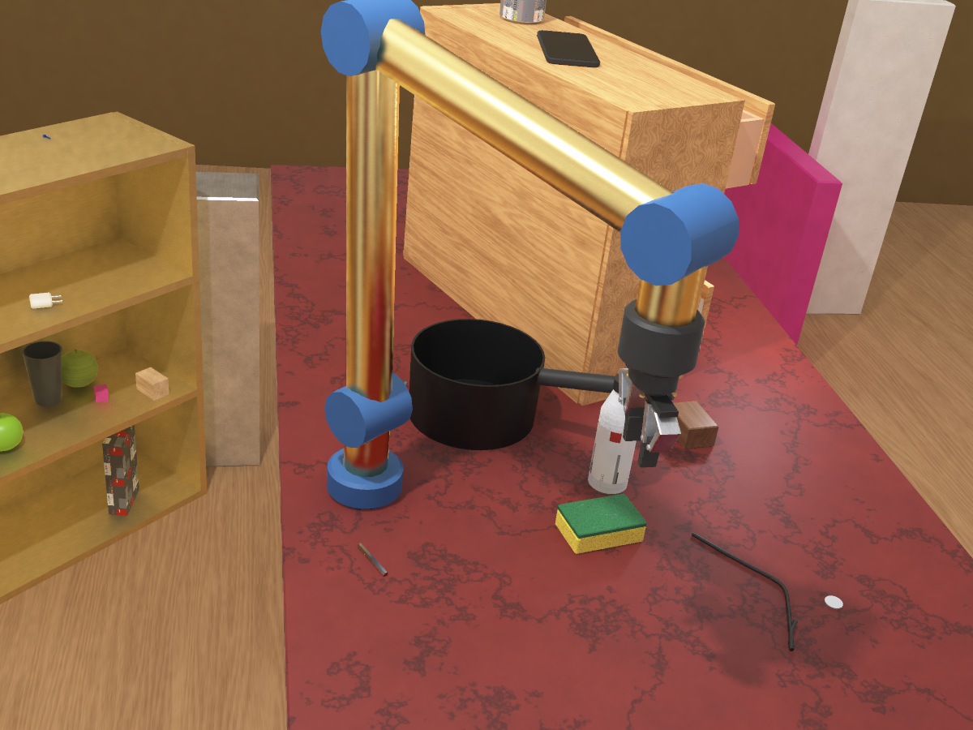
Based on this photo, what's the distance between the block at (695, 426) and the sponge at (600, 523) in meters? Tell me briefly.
About 0.25 meters apart.
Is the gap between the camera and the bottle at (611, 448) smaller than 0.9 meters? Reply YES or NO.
NO
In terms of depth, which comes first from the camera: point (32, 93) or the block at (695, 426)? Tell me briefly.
the block at (695, 426)
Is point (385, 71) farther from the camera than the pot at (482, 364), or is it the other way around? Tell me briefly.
The pot at (482, 364) is farther.
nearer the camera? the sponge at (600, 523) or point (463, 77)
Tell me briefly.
Point (463, 77) is nearer.
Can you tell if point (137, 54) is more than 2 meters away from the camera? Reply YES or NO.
YES
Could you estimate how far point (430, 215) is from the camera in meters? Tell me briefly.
1.72 meters.
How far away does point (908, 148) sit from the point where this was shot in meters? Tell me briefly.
The camera is 3.17 meters from point (908, 148).
